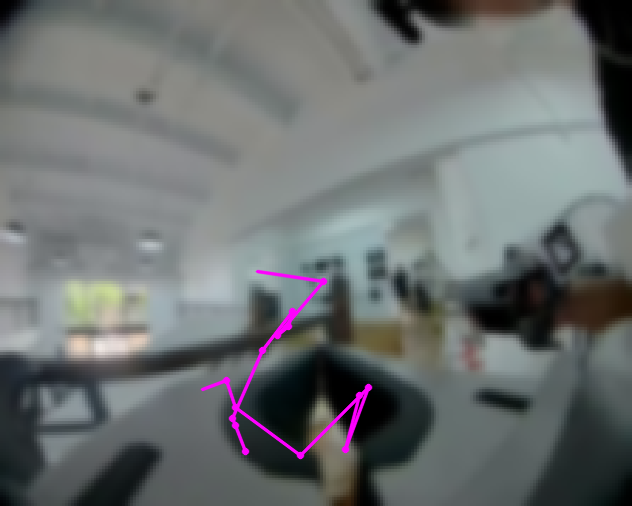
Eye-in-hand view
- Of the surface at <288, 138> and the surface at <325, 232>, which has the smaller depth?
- the surface at <288, 138>
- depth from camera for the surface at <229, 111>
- roughly 6.4 ft
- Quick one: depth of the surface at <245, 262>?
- roughly 11.3 ft
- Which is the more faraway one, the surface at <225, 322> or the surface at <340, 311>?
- the surface at <225, 322>
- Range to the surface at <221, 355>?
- roughly 2.0 ft
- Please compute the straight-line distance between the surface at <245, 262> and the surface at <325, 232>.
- roughly 6.2 ft
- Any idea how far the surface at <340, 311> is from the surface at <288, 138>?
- roughly 7.4 ft
